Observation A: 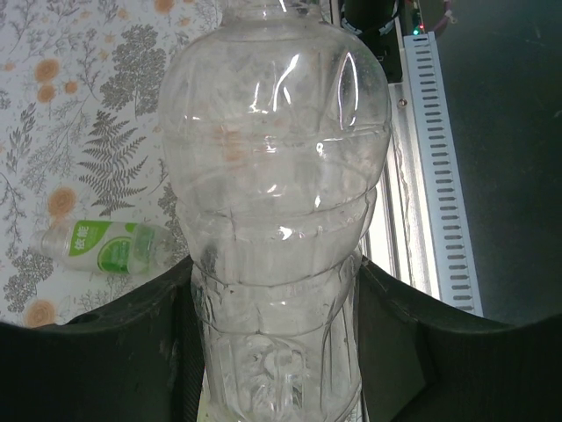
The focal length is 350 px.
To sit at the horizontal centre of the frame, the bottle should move right.
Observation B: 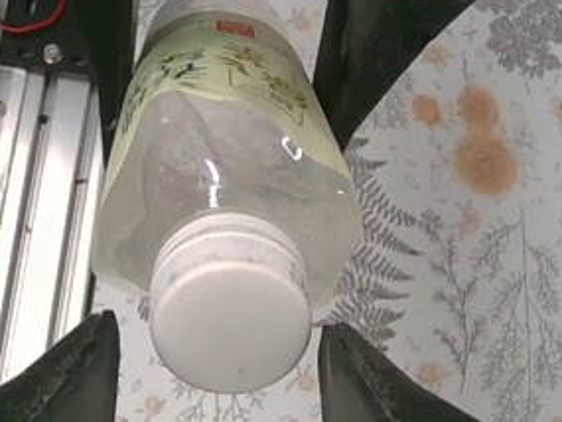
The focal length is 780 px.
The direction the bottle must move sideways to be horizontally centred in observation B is right.
